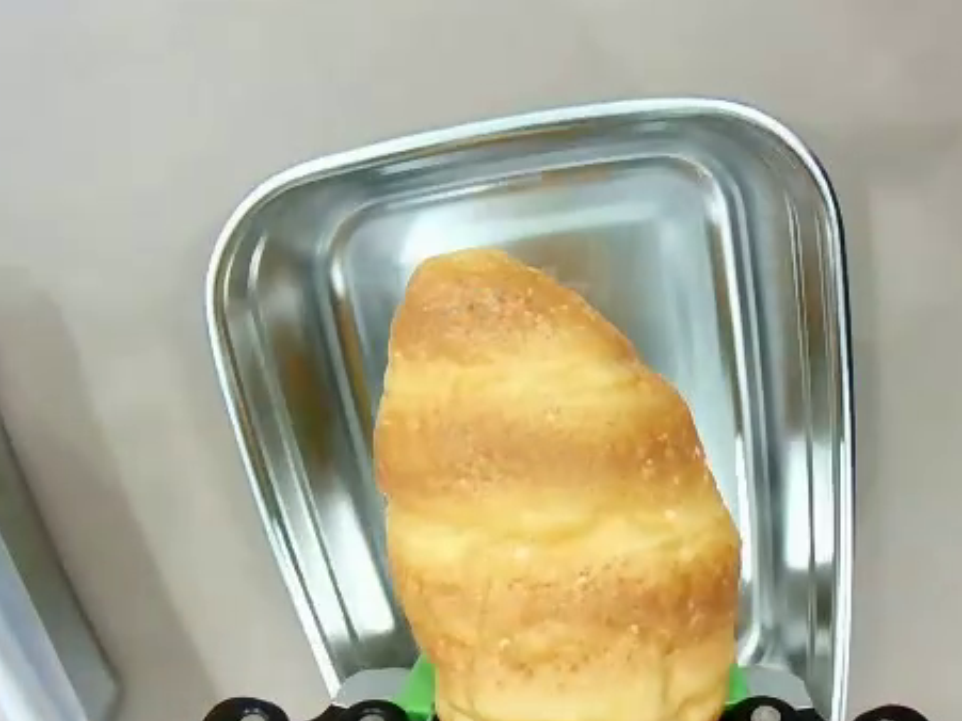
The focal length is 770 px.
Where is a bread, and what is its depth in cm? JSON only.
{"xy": [557, 564], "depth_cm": 9.3}
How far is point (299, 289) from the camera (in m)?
0.173
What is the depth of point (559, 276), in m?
0.196
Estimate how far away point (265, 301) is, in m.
0.157
